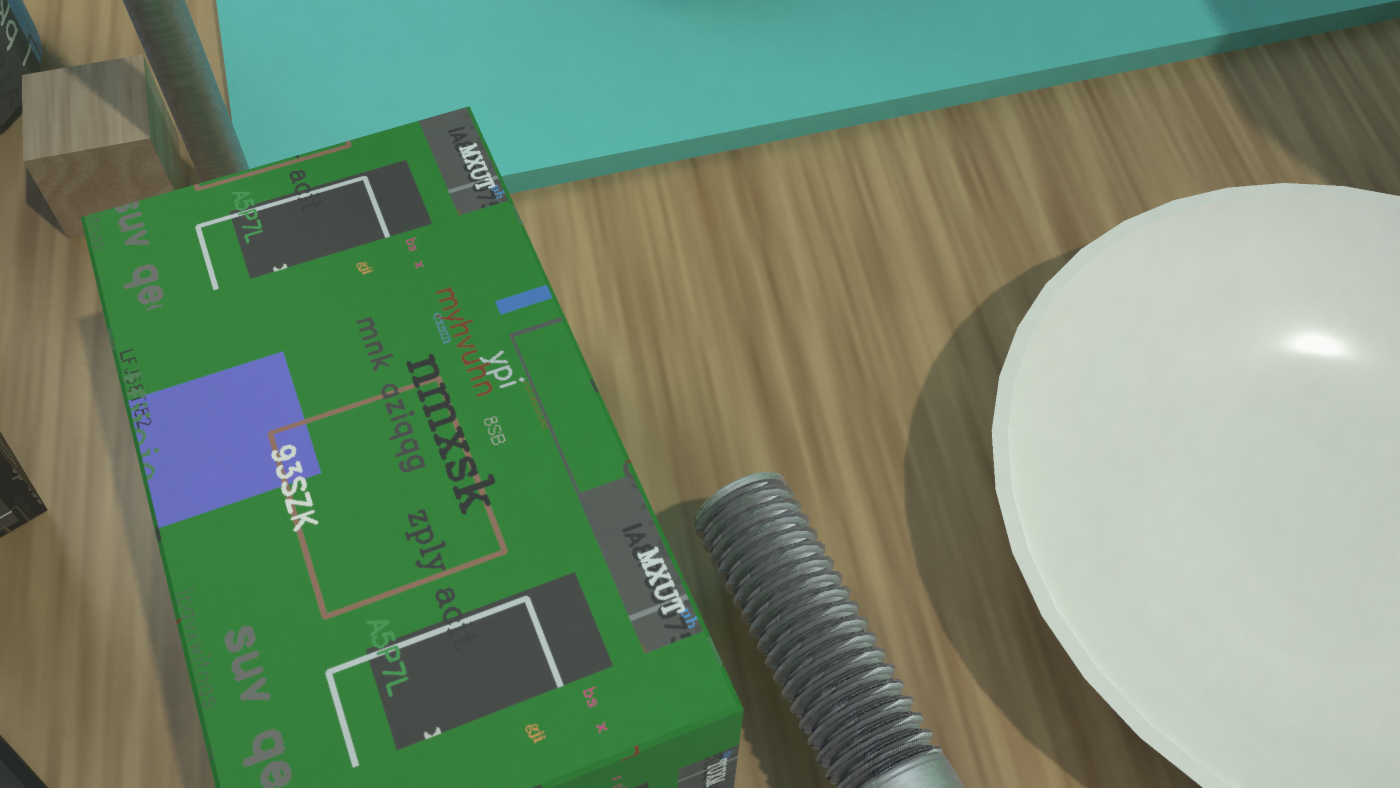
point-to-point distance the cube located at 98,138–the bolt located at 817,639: 19.2cm
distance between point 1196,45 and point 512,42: 17.5cm
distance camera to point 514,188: 32.9cm
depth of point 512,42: 34.8cm
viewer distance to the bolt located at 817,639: 23.5cm
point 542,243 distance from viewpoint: 32.2cm
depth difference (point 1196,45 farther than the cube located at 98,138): 5.3cm
